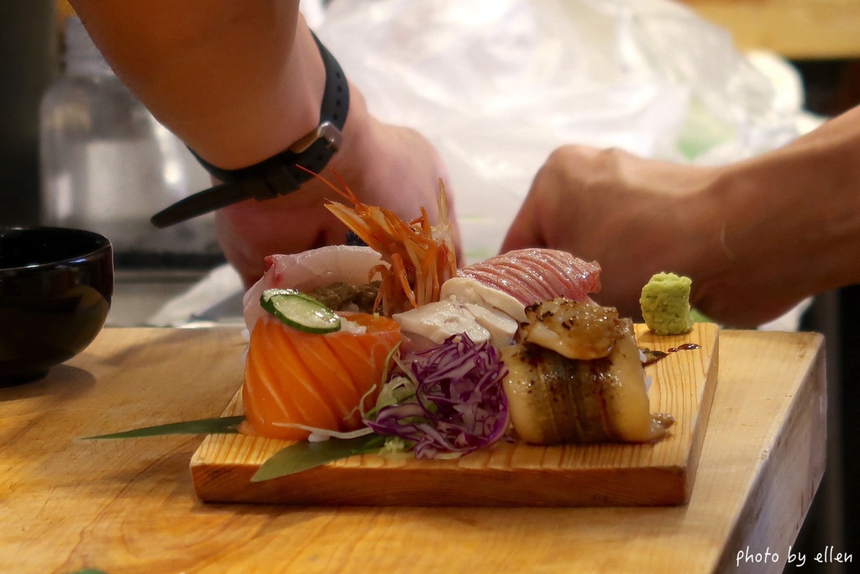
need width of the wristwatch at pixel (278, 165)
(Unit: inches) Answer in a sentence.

The wristwatch at pixel (278, 165) measures 0.9 in across.

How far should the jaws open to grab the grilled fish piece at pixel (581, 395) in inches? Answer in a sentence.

The true width of the grilled fish piece at pixel (581, 395) is 2.8 in.

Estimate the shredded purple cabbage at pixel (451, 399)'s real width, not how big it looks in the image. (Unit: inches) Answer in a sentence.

Side to side, the width of the shredded purple cabbage at pixel (451, 399) is about 2.2 in.

